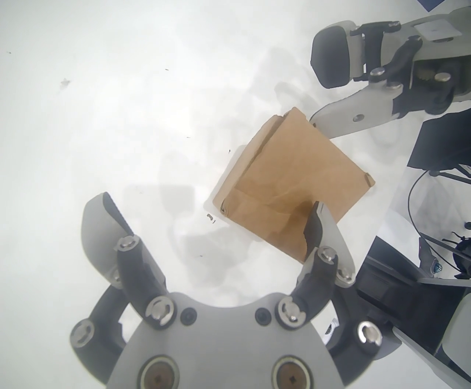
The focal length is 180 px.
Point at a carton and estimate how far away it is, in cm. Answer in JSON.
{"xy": [294, 174], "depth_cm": 12.1}
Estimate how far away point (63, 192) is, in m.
0.175
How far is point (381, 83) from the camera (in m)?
0.100
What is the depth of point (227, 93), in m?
0.200
